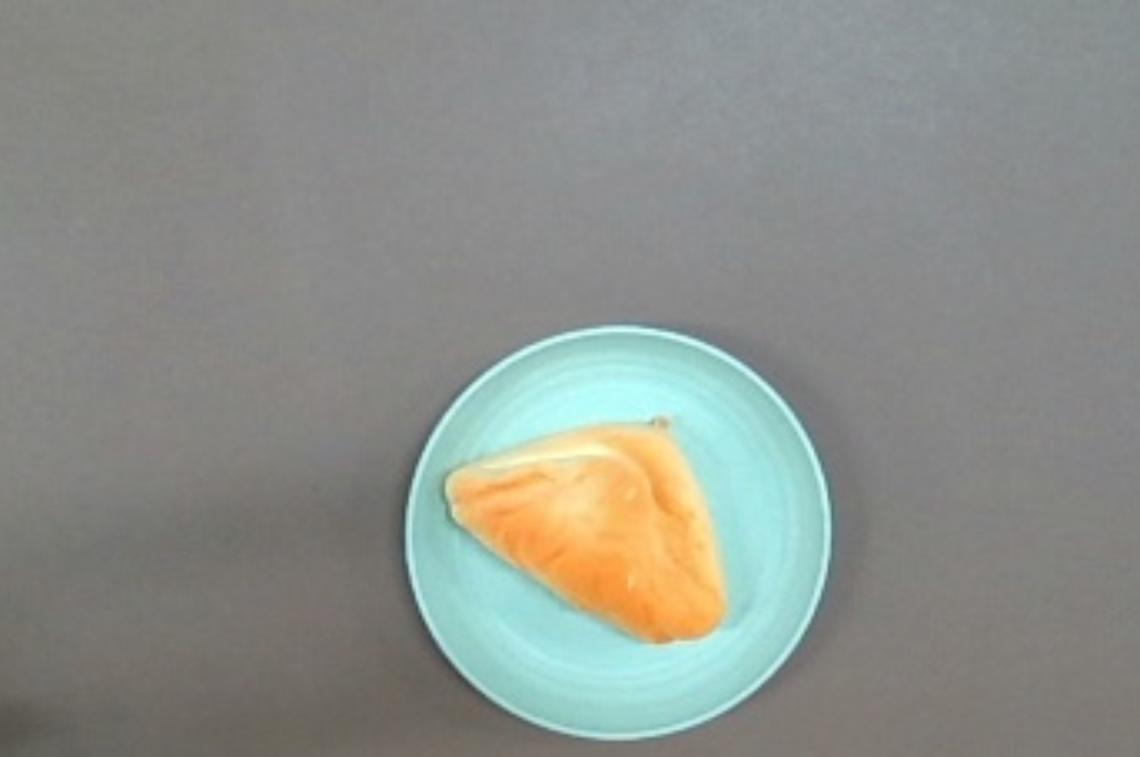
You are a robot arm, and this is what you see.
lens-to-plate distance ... 618 mm.
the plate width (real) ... 201 mm.
